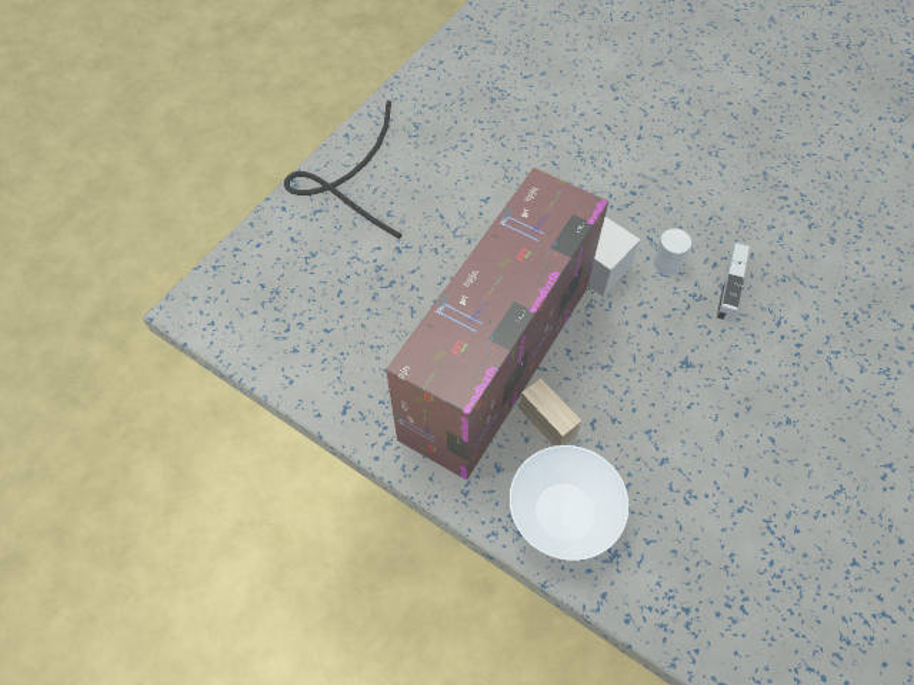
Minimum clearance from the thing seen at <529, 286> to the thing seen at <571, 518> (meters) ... 0.039 m
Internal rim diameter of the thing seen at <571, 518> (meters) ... 0.096 m
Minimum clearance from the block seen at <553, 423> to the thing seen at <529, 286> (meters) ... 0.006 m
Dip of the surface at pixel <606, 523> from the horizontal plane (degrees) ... 48 degrees
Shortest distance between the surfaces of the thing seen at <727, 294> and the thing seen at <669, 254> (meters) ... 0.044 m
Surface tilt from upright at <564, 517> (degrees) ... 90 degrees
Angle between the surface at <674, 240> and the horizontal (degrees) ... 0 degrees
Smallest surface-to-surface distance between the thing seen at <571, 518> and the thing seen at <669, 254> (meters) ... 0.230 m
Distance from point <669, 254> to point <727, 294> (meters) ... 0.069 m
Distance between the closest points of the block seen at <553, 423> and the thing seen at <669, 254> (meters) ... 0.192 m
